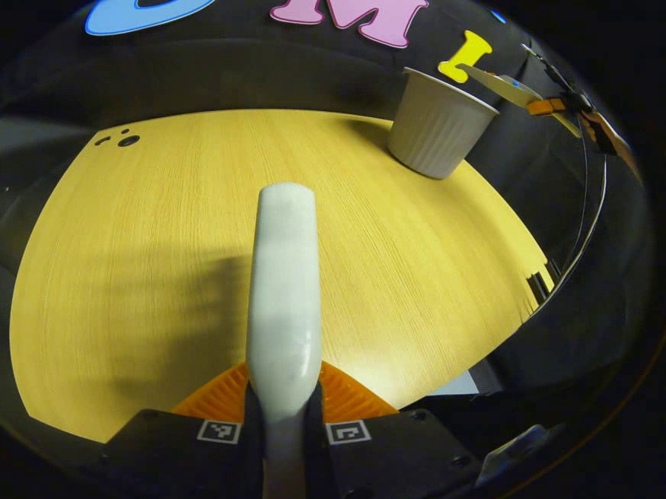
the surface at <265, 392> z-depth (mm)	89
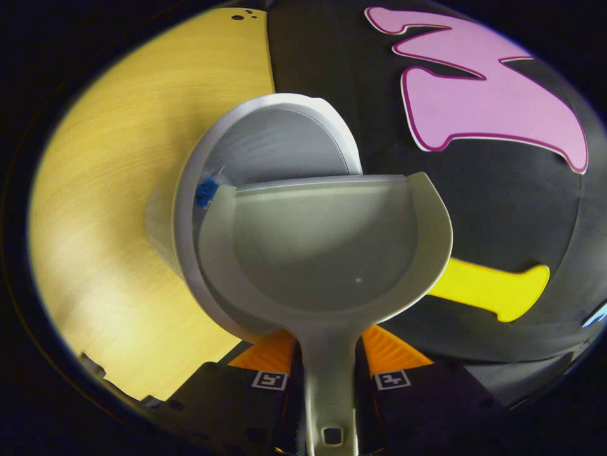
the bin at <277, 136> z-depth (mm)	188
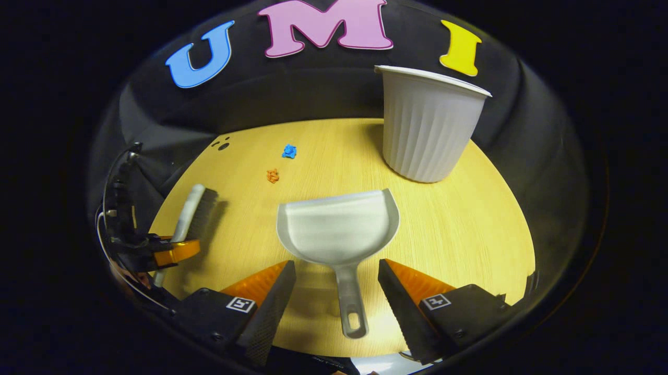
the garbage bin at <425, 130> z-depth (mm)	234
